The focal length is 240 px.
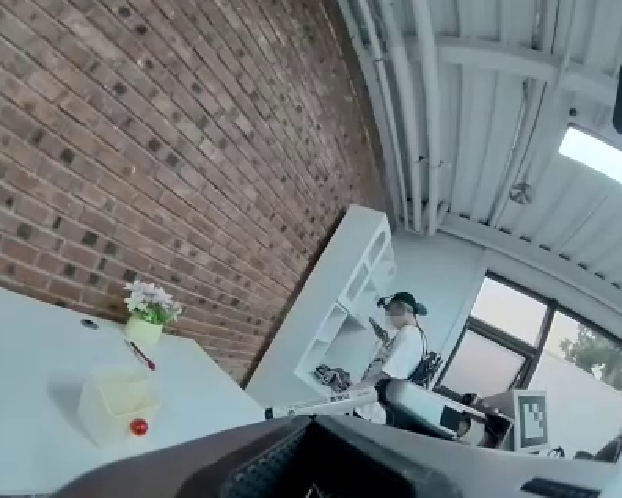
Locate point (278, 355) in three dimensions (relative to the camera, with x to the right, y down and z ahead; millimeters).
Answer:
(-198, 634, 1312)

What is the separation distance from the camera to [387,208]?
2341 mm

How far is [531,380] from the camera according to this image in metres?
1.66

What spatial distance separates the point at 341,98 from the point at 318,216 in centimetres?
70.8

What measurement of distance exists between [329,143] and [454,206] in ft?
6.03

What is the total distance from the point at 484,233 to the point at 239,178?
8.372 feet

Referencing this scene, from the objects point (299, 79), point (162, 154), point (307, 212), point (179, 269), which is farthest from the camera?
point (307, 212)

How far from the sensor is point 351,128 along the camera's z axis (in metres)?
1.46

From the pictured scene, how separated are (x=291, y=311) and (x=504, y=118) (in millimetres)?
2014

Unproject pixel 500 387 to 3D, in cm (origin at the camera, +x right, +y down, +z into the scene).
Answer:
(203.6, 137.6, 181.7)

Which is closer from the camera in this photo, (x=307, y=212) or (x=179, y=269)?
(x=179, y=269)

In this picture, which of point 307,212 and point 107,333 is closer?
point 107,333

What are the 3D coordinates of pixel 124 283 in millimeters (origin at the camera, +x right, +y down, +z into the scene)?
(-638, 93, 692)

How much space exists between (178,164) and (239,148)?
0.853ft

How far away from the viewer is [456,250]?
2.38 m

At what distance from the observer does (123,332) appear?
62.4cm

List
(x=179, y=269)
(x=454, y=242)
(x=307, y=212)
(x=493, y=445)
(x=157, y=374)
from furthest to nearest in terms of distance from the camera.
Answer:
(x=454, y=242) > (x=307, y=212) > (x=179, y=269) > (x=157, y=374) > (x=493, y=445)

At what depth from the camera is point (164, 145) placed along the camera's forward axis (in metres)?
0.69

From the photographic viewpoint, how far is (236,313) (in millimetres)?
1161

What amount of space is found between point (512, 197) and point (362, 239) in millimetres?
1125

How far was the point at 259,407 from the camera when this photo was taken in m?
0.67

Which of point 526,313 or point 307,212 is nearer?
point 307,212

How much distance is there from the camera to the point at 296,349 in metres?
1.29
